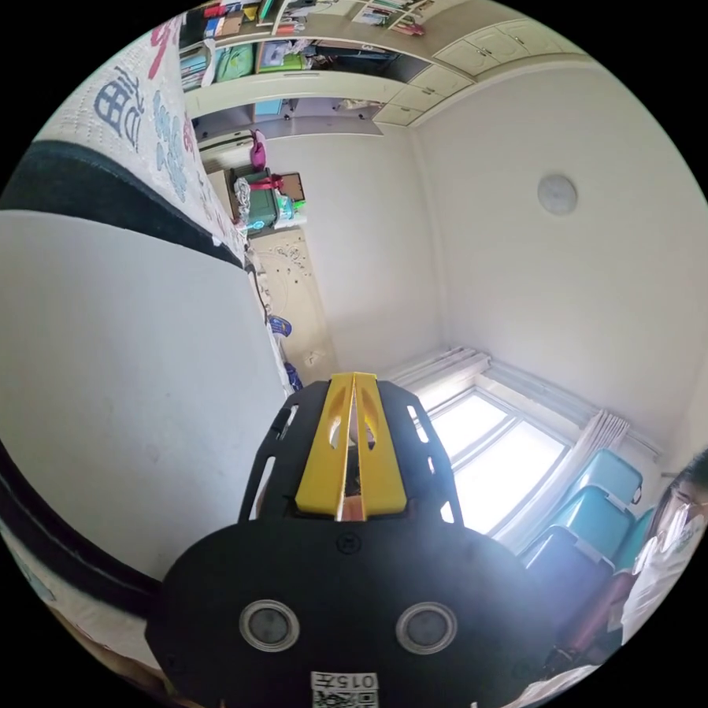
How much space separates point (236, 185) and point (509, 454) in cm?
366.3

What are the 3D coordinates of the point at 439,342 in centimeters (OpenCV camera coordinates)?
(148.0, -20.4, 365.0)

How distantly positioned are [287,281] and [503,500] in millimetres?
3137

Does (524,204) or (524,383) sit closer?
(524,204)

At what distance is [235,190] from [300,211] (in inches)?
33.23

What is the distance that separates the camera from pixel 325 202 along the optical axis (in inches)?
89.45

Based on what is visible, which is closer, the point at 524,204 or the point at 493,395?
the point at 524,204

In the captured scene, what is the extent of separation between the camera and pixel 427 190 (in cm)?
253.5

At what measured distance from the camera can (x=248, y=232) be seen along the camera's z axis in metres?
1.907

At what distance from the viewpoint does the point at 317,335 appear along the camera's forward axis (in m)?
2.724

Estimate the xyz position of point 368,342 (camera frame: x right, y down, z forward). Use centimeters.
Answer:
(19.8, -16.9, 311.5)

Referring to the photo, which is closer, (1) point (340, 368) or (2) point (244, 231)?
(2) point (244, 231)

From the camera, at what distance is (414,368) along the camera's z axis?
311.3 cm

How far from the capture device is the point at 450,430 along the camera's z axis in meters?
2.444

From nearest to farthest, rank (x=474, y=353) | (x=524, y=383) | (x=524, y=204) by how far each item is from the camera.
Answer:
1. (x=524, y=204)
2. (x=524, y=383)
3. (x=474, y=353)

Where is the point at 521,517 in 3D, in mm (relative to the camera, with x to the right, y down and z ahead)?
(1515, 1433, 1265)

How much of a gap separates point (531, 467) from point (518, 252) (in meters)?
2.215

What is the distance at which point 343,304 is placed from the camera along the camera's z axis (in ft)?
9.162

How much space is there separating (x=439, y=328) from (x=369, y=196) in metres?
2.300

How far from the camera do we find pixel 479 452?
1.987 meters

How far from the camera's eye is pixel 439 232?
2753mm

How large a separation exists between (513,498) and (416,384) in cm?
171.1

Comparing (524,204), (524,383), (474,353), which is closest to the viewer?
(524,204)
